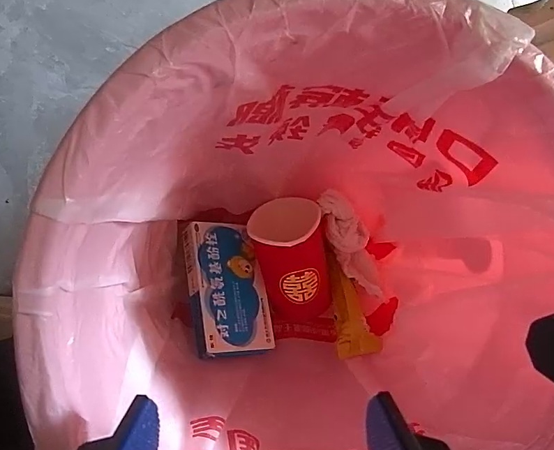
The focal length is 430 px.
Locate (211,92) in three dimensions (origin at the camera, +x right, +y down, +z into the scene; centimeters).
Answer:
(-2.3, -4.8, 14.9)

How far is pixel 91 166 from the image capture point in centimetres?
11.4

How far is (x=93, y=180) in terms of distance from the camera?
118 millimetres

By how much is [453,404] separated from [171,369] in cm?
17.7

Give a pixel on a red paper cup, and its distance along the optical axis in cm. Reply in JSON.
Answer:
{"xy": [291, 261], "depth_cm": 32.1}

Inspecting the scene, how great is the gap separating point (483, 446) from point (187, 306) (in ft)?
0.804

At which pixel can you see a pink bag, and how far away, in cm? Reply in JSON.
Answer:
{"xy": [99, 268], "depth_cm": 15.3}

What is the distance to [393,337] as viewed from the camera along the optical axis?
1.021 feet

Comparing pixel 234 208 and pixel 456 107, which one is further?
pixel 234 208

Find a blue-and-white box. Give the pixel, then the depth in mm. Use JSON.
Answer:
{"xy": [228, 292], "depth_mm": 332}

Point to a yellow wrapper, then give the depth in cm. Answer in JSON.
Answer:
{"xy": [354, 324], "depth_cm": 33.7}

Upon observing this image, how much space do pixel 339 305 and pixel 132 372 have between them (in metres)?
0.206

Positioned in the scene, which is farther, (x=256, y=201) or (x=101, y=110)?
(x=256, y=201)

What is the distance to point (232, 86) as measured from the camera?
0.510 ft

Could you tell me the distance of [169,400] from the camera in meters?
0.214

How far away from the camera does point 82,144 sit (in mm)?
109

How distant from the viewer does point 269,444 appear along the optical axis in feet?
0.782

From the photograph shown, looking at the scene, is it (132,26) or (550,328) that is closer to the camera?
(550,328)

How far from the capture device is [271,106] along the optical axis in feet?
0.671

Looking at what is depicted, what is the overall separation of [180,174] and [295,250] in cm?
13.1

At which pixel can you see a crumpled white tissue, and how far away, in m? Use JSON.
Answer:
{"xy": [350, 240], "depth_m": 0.352}

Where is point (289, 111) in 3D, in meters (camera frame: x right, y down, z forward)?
(0.007, -0.061, 0.223)
